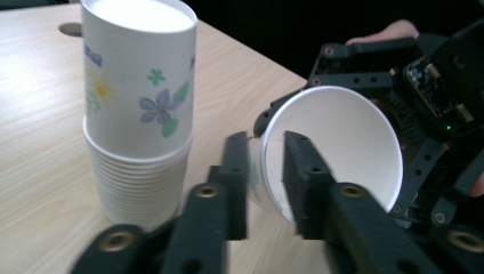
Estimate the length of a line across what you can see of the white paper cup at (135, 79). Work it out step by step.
Real span ~ 5.5 cm
Opposite edges: (86, 79), (193, 79)
Apparent span = 193 - 86 = 107 px
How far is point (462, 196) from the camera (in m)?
0.129
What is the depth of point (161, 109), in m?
0.137
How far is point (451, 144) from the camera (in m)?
0.139
